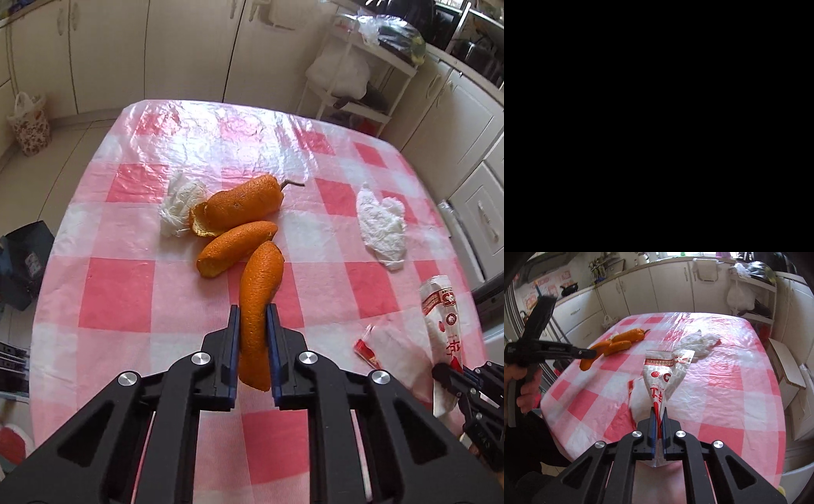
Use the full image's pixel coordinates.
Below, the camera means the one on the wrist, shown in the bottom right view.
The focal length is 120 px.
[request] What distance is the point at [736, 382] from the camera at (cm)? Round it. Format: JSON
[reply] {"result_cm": 15}
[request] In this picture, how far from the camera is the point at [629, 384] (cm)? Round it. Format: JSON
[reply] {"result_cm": 19}
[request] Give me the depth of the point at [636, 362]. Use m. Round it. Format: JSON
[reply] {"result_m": 0.22}
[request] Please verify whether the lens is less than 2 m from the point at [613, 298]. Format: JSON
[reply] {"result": true}
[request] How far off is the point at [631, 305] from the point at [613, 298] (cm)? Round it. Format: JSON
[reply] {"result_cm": 28}
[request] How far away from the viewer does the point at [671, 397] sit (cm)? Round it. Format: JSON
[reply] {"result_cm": 16}
